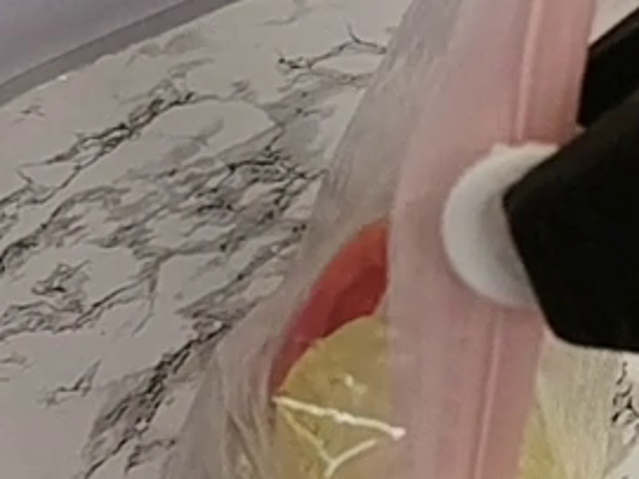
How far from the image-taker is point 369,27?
536 mm

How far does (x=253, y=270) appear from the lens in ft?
1.415

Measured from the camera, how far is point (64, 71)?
52.0 centimetres

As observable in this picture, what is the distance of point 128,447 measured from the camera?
37.8cm

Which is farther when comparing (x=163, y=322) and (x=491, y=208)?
(x=163, y=322)

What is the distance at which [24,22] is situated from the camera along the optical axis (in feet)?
1.689

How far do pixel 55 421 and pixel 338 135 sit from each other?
0.765 feet

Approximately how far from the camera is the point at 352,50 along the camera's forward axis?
523 mm

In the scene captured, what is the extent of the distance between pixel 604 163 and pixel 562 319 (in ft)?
0.050

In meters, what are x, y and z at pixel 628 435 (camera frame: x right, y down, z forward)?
(0.155, 0.098, 0.372)

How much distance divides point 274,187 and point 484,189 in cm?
39.8

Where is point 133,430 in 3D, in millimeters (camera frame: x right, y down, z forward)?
(-94, 93, 383)

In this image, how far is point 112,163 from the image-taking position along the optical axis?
474mm

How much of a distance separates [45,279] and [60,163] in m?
0.082

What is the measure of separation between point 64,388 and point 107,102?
7.71 inches

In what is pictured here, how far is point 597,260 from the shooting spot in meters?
0.059

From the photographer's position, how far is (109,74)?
20.34 inches

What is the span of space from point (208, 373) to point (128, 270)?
0.273 ft

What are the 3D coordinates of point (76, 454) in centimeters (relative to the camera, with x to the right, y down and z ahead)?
(-12.3, 10.4, 37.7)
